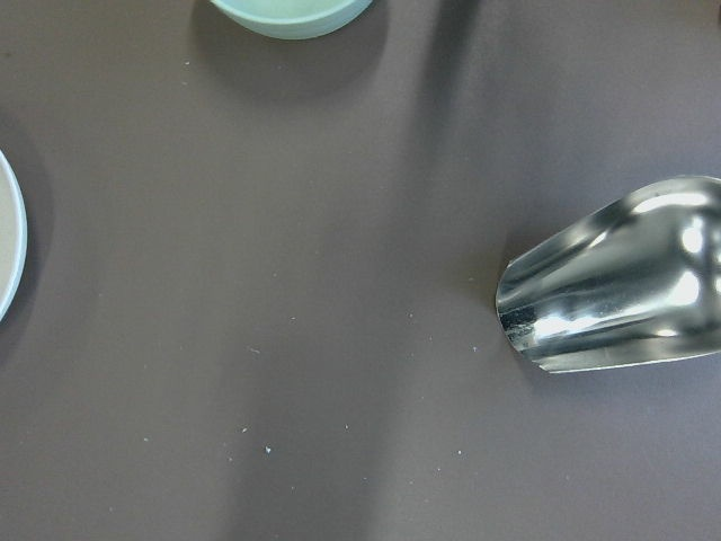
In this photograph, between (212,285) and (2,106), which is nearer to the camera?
(212,285)

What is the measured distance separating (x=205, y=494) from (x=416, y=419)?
0.140 m

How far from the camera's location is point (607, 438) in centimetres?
31.1

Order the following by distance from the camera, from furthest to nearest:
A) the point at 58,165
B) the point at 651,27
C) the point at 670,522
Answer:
the point at 58,165
the point at 651,27
the point at 670,522

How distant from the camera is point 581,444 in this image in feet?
1.022

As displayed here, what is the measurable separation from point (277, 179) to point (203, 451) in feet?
0.590

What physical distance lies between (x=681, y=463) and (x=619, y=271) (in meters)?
0.121

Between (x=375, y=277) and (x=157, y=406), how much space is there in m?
0.162

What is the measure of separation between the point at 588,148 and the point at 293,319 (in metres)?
0.216

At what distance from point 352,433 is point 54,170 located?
26.7cm

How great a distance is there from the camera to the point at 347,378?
1.070 ft

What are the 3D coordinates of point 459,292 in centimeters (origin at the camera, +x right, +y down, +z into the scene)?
(6.1, 1.5, 32.6)

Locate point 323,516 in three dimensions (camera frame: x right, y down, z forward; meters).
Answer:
(-0.023, 0.152, 0.319)

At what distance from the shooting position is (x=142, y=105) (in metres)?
0.355

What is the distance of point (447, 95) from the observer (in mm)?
339

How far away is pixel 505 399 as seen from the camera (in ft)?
1.043

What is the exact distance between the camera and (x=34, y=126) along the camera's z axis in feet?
1.180

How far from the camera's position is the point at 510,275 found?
0.314 m

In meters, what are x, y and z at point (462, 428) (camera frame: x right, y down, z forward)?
(0.061, 0.098, 0.318)

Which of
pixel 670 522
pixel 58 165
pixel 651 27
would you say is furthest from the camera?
pixel 58 165

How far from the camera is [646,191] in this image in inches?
11.38

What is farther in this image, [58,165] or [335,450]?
[58,165]
